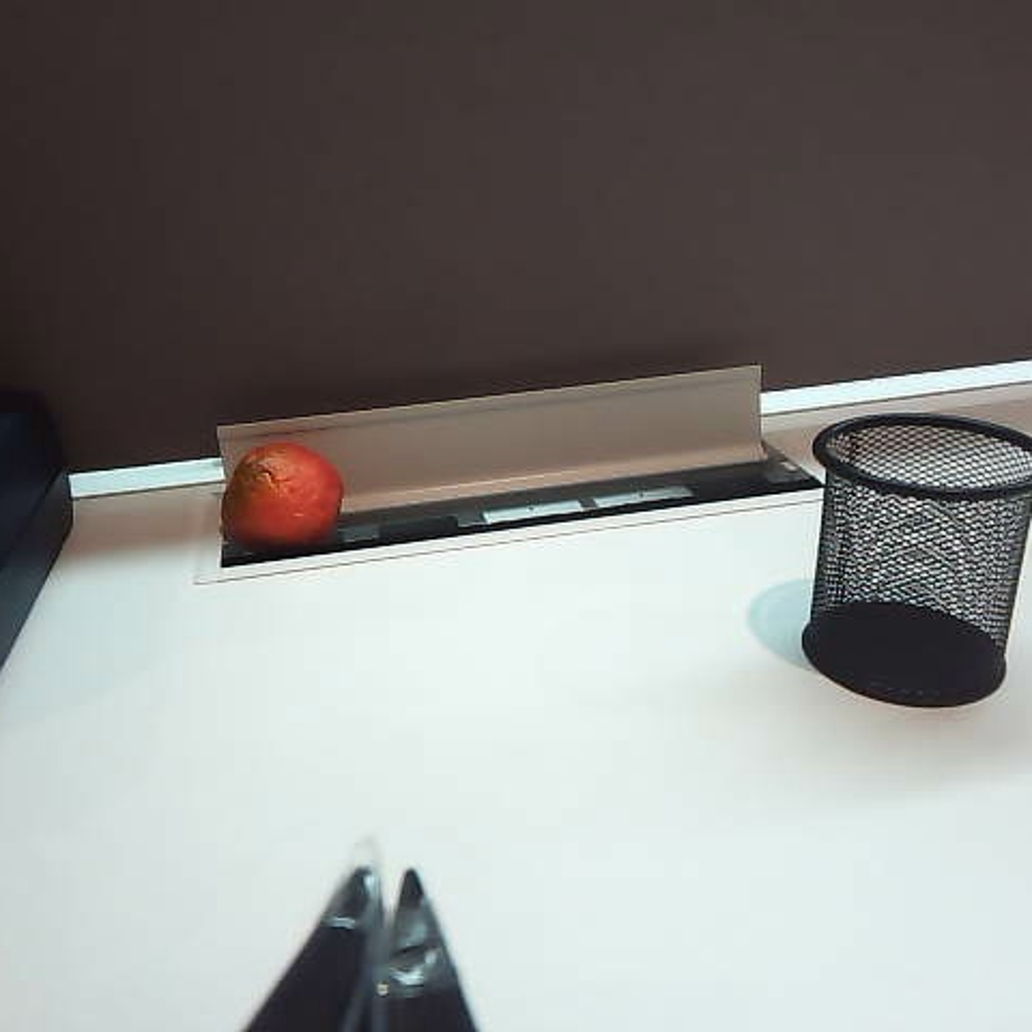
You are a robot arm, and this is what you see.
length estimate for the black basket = 12.5 cm
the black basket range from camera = 37.3 cm
